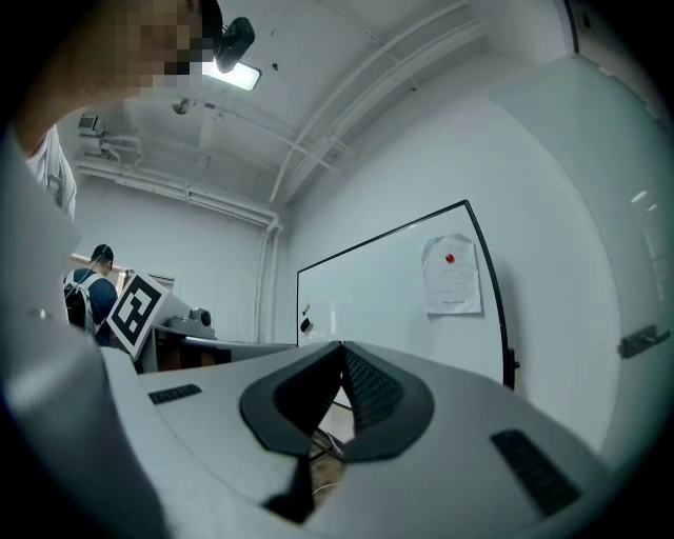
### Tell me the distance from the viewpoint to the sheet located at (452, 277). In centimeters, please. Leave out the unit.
50.9

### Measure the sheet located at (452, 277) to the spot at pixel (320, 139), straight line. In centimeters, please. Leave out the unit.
193.7

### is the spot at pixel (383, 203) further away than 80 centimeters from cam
Yes.

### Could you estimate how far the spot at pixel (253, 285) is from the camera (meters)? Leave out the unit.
2.080

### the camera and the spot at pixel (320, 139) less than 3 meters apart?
Yes.

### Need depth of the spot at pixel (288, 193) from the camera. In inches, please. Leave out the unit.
95.1

